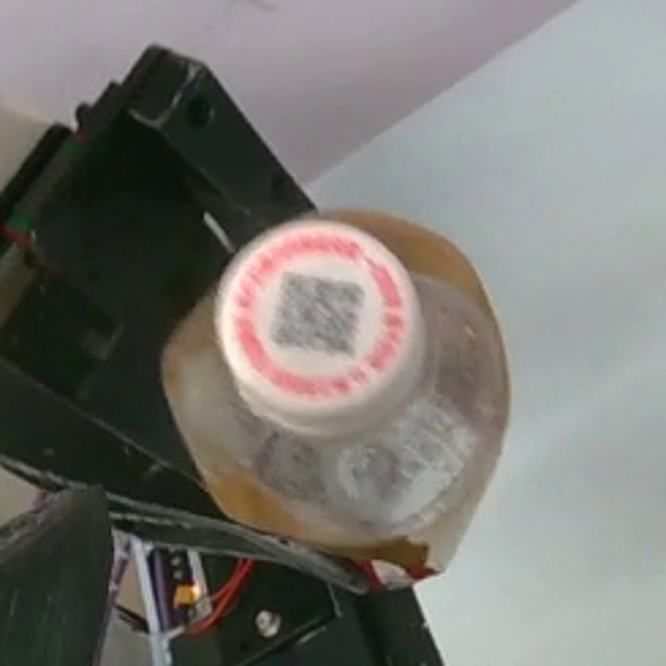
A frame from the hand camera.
Ignoring how they appear in the image, which is smaller: the bottle or the white cap @ column 319, row 322?
white cap
How far should the white cap @ column 319, row 322 move left/right, up/down and forward/back, in the camera's frame, to reach where the bottle @ column 338, row 381 is? (Unit: cm) Count left and down and forward as positive.
[-0.3, 0.9, -0.1]
